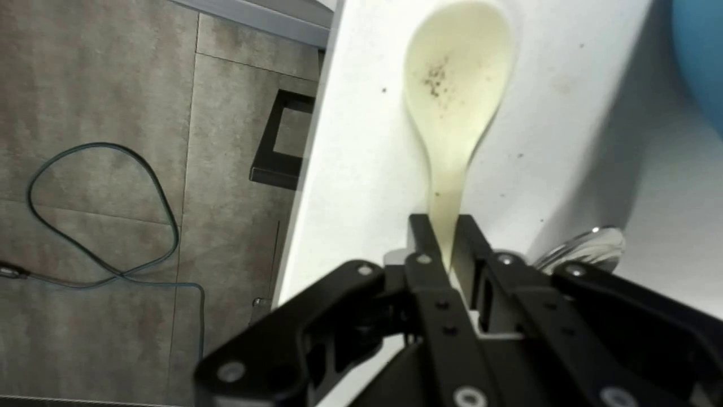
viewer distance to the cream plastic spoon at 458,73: 0.141 metres
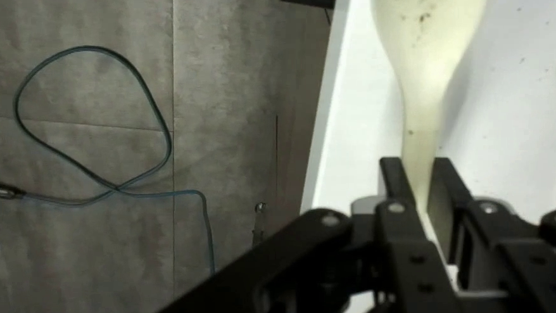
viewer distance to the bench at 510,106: 0.213 metres
